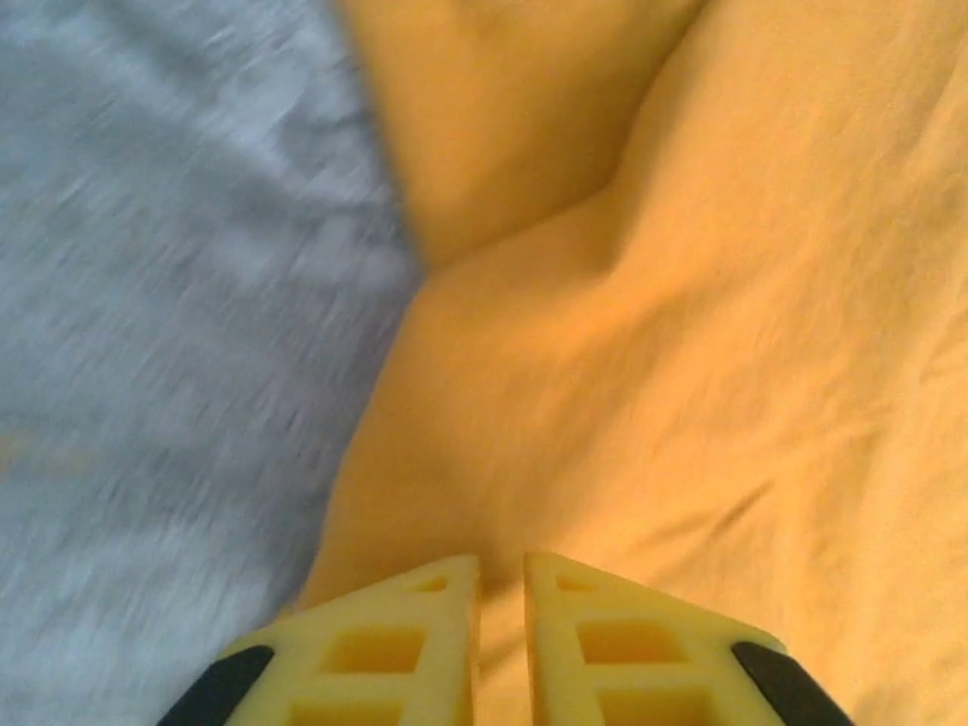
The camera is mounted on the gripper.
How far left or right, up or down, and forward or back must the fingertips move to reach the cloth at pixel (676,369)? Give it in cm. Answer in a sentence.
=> It's 3.3 centimeters to the right, 2.2 centimeters up and 3.2 centimeters forward.
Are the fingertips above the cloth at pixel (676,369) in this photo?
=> No.
